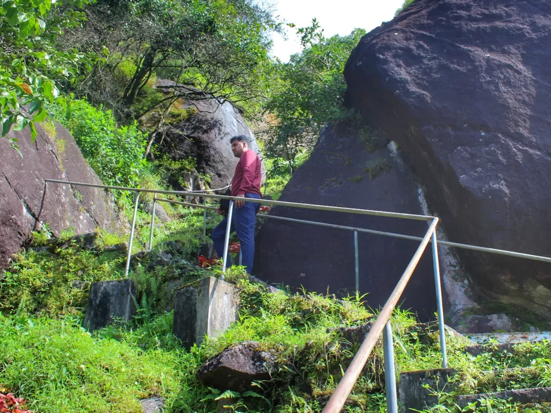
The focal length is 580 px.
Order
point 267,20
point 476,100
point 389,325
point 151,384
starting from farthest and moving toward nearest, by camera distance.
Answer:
point 267,20, point 476,100, point 151,384, point 389,325

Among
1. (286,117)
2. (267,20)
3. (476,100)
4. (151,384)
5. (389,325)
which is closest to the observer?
(389,325)

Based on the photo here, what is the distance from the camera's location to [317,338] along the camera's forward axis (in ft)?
14.3

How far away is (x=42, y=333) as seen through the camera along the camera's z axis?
5.18 m

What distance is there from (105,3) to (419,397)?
1285 cm

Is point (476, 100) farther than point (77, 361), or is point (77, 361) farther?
point (476, 100)

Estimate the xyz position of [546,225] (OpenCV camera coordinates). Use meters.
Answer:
(3.29, 0.23, 6.91)

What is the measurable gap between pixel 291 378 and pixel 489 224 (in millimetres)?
3875

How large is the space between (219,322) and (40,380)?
1528 millimetres

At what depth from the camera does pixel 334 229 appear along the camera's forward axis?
841 centimetres

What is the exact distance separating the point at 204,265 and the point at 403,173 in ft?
11.8

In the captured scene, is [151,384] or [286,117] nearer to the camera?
[151,384]

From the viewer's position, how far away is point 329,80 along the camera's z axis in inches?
428

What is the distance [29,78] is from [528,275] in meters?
5.92

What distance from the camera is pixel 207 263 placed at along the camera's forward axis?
659 cm

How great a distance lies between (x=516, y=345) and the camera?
4.20 meters

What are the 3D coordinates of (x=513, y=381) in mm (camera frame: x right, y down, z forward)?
(1573, 1157, 3758)

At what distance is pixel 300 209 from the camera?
28.8ft

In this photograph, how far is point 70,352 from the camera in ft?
15.6

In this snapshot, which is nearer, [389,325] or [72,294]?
[389,325]

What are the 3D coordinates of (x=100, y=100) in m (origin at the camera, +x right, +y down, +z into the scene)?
(-4.01, -2.44, 13.36)

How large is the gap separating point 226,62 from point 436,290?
11.1m

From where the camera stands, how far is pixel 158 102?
47.9 ft
